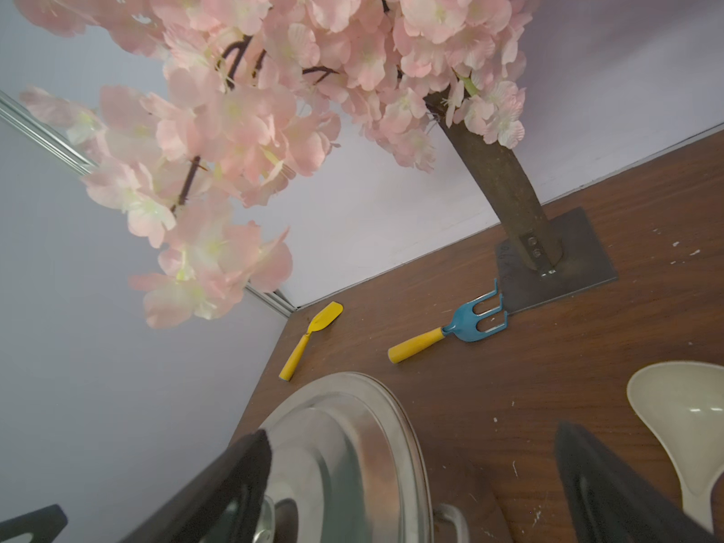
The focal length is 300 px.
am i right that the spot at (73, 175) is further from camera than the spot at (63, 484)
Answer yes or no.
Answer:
yes
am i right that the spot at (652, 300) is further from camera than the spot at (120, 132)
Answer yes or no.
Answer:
yes
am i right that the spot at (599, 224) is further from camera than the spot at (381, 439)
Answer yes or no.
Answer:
yes
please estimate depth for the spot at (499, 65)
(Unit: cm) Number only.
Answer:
22.7
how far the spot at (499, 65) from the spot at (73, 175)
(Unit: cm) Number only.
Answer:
94.8
